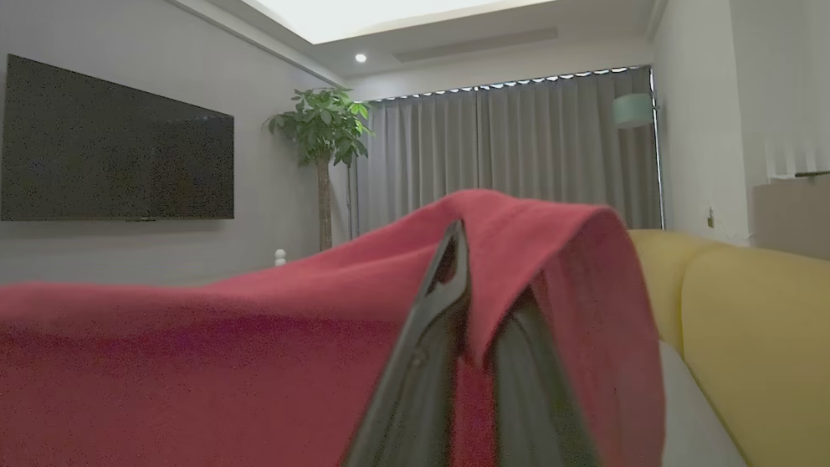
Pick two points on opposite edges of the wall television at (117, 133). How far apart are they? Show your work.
Physical size: about 70.9 cm
Edge pixels: (117, 84), (117, 220)
Size in the image = 220 - 84 = 136 px
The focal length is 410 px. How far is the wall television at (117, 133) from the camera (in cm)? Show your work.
Depth = focal length * physical size / size in the image = 410 * 70.9 / 136 = 213.7 cm
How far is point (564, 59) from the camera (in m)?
3.68
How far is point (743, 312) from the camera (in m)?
0.87
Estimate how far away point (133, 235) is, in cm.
219.7
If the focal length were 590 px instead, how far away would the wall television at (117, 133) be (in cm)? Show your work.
Depth = focal length * physical size / size in the image = 590 * 70.9 / 136 = 307.6 cm
